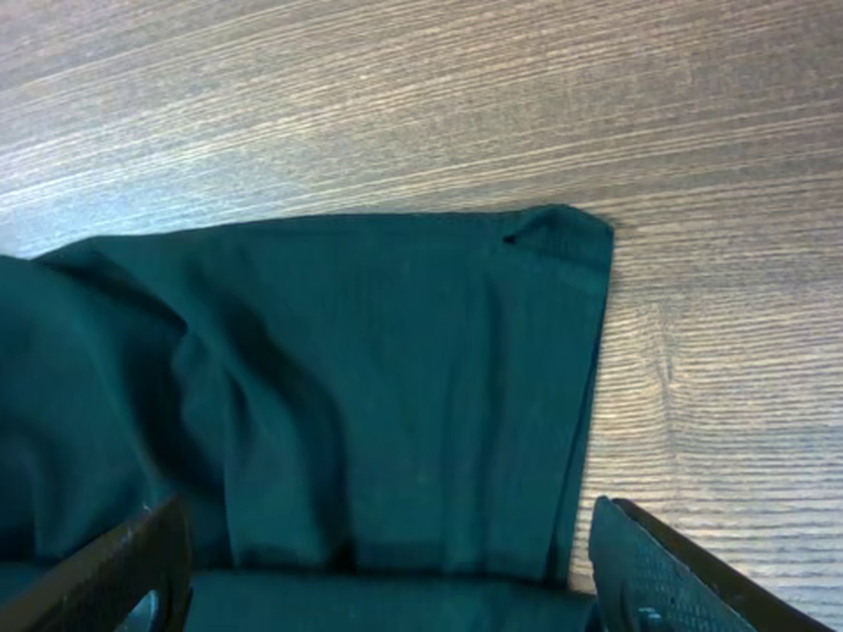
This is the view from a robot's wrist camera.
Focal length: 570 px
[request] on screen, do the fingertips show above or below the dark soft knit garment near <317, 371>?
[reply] Below
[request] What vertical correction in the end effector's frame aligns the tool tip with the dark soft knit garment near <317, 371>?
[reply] Down by 0.057 m
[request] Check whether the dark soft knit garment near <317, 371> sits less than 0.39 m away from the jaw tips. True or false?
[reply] True
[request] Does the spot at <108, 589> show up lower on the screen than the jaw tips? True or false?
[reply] True
